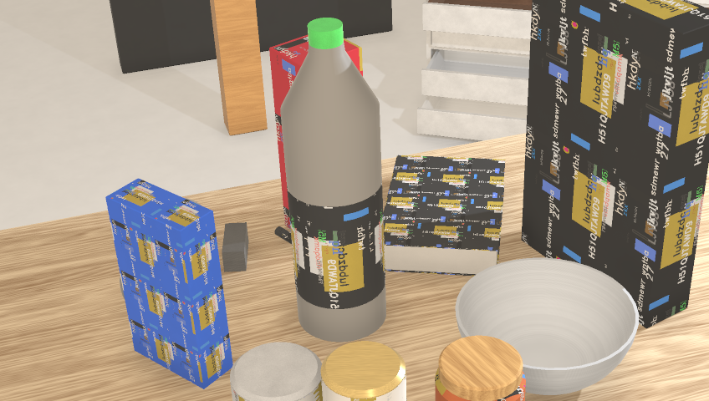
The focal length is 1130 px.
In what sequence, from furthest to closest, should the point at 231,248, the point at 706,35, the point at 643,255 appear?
the point at 231,248 → the point at 643,255 → the point at 706,35

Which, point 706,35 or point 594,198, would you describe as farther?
point 594,198

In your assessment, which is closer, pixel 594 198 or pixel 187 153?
pixel 594 198

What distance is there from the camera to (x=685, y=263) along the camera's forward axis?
107.3 centimetres

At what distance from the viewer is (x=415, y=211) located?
1216 mm

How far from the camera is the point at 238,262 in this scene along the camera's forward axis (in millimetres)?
1189

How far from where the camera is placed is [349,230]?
1023 mm

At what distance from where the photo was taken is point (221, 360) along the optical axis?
1.05 metres

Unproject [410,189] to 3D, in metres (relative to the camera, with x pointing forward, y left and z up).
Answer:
(1.255, -0.063, 0.013)

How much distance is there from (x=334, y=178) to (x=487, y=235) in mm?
246

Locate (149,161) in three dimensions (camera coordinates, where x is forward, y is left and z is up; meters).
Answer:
(2.677, 0.486, 0.092)

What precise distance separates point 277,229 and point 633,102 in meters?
0.43

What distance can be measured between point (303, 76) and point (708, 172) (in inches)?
22.89

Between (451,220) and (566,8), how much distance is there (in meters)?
0.27

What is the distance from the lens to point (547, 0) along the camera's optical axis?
105.4 centimetres

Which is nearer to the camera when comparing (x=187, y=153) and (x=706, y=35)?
(x=706, y=35)

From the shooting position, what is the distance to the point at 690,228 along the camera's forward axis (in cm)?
105.2

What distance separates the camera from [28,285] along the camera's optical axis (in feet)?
3.90

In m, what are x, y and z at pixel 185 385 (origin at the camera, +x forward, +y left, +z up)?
(1.046, 0.157, -0.171)

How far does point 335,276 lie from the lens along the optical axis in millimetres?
1048

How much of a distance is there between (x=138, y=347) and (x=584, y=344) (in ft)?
1.39

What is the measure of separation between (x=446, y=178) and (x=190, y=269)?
396 millimetres

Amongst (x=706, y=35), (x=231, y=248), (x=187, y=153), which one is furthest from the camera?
(x=187, y=153)
